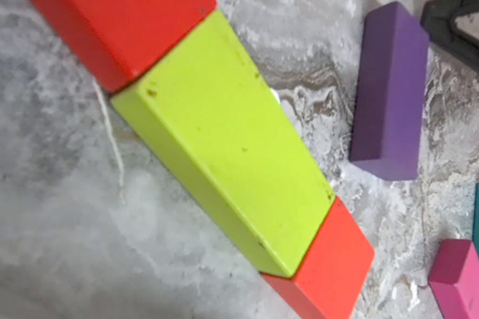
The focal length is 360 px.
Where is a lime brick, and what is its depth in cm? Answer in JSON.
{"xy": [203, 111], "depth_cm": 8.0}
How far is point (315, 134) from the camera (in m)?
0.128
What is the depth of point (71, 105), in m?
0.076
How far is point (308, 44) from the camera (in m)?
0.126
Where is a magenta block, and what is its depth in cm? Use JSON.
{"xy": [459, 286], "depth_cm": 17.5}
